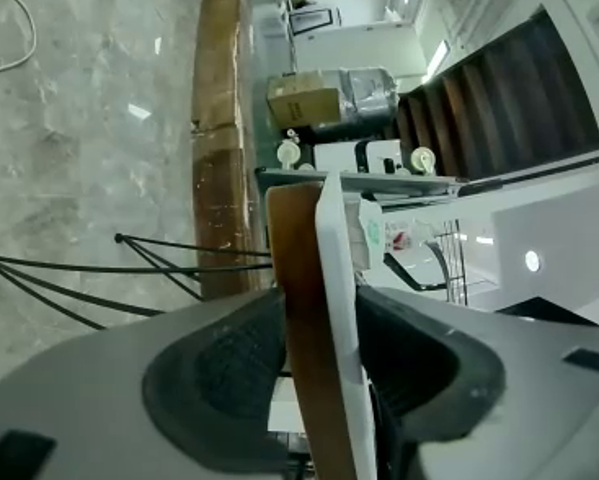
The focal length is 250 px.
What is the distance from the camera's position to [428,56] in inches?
109.63

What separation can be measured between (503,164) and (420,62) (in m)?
2.030

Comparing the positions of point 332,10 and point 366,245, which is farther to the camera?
point 332,10

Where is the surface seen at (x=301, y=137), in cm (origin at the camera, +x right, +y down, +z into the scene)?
(0.8, -86.9, 198.5)

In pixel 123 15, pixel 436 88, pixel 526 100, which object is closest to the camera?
pixel 123 15

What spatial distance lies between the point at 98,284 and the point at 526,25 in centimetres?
320.9

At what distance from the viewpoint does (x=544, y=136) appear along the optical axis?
55.33 inches

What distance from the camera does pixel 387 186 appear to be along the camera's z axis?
1180 millimetres

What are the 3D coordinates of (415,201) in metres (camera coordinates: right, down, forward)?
(0.593, -0.177, 1.179)

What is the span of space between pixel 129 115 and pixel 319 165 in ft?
4.613

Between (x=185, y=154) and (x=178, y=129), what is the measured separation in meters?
0.123

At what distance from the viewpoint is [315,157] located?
190.5 cm

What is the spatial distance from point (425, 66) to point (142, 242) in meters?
3.870

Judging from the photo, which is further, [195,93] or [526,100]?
[526,100]

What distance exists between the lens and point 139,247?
0.826 m

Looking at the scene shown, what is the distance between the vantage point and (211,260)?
114.6 cm

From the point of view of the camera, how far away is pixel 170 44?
897 millimetres

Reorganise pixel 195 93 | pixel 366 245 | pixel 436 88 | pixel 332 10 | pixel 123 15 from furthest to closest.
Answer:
pixel 332 10 > pixel 436 88 > pixel 195 93 > pixel 123 15 > pixel 366 245

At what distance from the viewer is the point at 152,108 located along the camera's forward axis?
2.813 ft

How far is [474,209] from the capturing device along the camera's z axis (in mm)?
1185

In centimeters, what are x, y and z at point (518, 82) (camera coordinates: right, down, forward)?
(199.5, -128.8, 142.9)

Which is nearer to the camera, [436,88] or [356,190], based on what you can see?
[356,190]

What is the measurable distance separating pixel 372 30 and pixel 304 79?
2.450m
